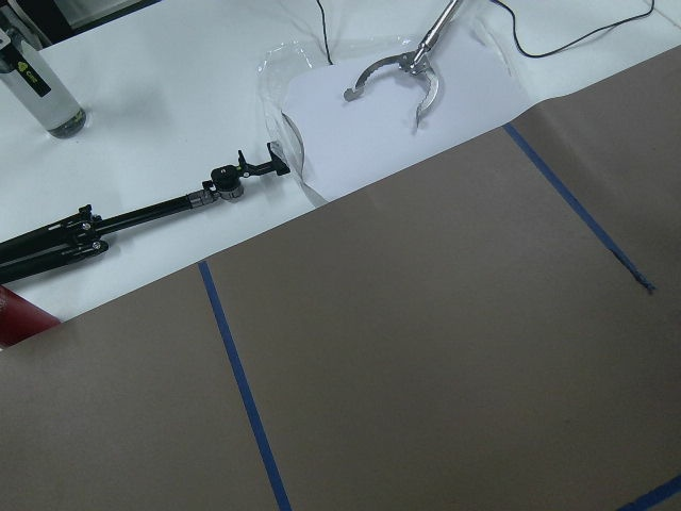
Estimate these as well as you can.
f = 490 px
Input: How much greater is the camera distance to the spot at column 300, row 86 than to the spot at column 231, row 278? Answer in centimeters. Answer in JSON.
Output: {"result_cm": 26.3}
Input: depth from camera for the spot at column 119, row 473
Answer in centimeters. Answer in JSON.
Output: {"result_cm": 46.9}
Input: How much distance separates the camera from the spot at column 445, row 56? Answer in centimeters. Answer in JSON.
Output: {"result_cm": 80.1}
